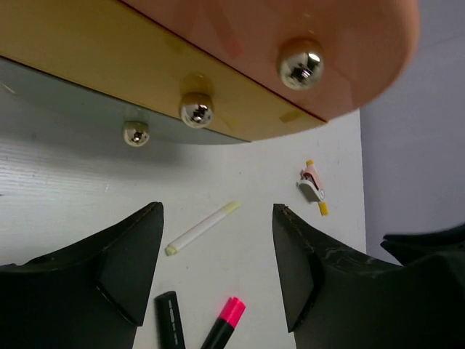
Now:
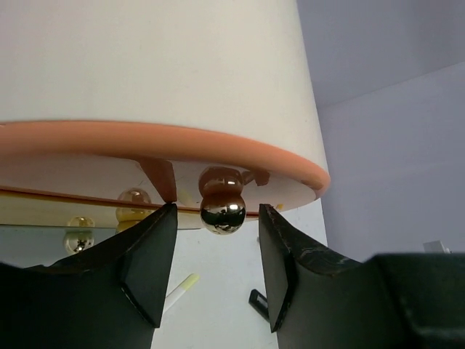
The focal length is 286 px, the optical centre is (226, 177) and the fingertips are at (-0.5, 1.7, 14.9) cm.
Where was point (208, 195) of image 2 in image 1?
[287, 40]
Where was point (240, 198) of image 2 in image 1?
[320, 48]
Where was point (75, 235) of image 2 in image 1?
[133, 126]
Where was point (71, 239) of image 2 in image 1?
[129, 129]
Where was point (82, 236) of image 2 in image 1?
[139, 128]
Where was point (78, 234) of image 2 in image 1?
[136, 125]
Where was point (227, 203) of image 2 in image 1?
[306, 50]
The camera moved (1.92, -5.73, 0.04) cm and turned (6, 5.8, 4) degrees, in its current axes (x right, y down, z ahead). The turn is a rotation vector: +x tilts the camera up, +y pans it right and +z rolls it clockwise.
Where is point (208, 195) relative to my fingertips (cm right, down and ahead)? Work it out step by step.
In image 1: (287, 40)
Lens distortion: small
Corrected for the turn = (287, 40) rotated by (-6, -5.8, -4) degrees = (247, 74)
Parallax in y = 74 - 195 = -121 px
Pixels from centre = 74 - 177 = -103 px
Depth = (focal length * move down - pixels from centre * move ahead) / parallax = (286 * (-5.73) - (-103) * 0.04) / (-121) = (-1638.78 - (-4.12)) / (-121) = -1634.66 / (-121) = 13.5 cm
Right of the camera = (x - centre x) * depth / focal length = (208 - 226) * 13.5 / 286 = -0.8 cm
Down from the camera = (y - centre y) * depth / focal length = (195 - 177) * 13.5 / 286 = 0.8 cm
Offset = (right, down, depth) - fingertips = (-0.8, 0.8, 13.5) - (-0.5, 1.7, 14.9) = (-0.3, -0.9, -1.4) cm
Between the fingers? maybe
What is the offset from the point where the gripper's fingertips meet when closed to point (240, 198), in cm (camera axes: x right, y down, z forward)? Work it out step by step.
In image 1: (320, 48)
Lens distortion: small
Corrected for the turn = (320, 48) rotated by (-6, -5.8, -4) degrees = (278, 80)
Parallax in y = 80 - 198 = -118 px
Pixels from centre = 80 - 177 = -97 px
Depth = (focal length * move down - pixels from centre * move ahead) / parallax = (286 * (-5.73) - (-97) * 0.04) / (-118) = (-1638.78 - (-3.88)) / (-118) = -1634.9 / (-118) = 13.9 cm
Right of the camera = (x - centre x) * depth / focal length = (240 - 226) * 13.9 / 286 = 0.7 cm
Down from the camera = (y - centre y) * depth / focal length = (198 - 177) * 13.9 / 286 = 1.0 cm
Offset = (right, down, depth) - fingertips = (0.7, 1.0, 13.9) - (-0.5, 1.7, 14.9) = (1.2, -0.7, -1.0) cm
Between the fingers? maybe
